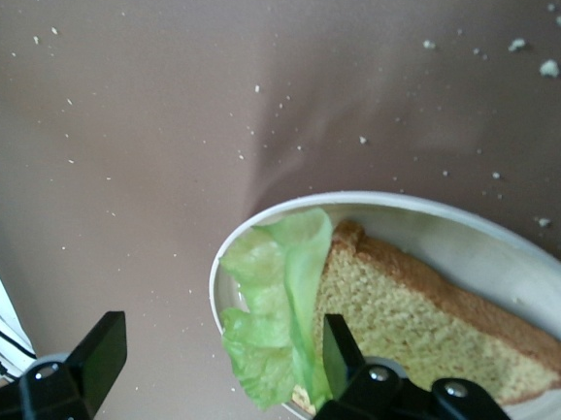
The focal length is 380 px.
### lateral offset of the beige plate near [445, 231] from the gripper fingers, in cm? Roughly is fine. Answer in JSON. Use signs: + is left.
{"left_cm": -9}

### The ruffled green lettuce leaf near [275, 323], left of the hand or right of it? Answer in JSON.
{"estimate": "right"}

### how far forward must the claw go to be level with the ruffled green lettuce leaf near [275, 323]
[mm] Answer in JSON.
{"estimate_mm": 15}

